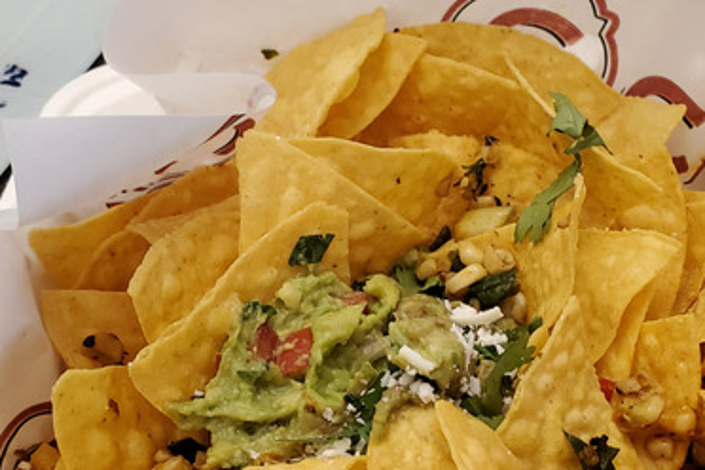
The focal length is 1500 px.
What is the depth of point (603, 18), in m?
0.364
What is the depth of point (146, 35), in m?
0.353
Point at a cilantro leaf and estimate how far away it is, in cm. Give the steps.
Position in the image: (565, 179)
Edges: (529, 241), (578, 108)
Size in pixels = √((578 - 529)² + (241 - 108)²) = 142 px
Physical size ≈ 3.2 cm
Distance from the camera = focal length · physical size / size in pixels = 1500 · 3.2 / 142 = 33.8 cm
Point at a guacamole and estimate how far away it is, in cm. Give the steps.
Position in the image: (347, 366)
Edges: (169, 412), (529, 328)
Size in pixels = √((529 - 169)² + (412 - 328)²) = 370 px
Physical size ≈ 7.7 cm
Distance from the camera = focal length · physical size / size in pixels = 1500 · 7.7 / 370 = 31.2 cm
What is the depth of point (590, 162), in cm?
34.2
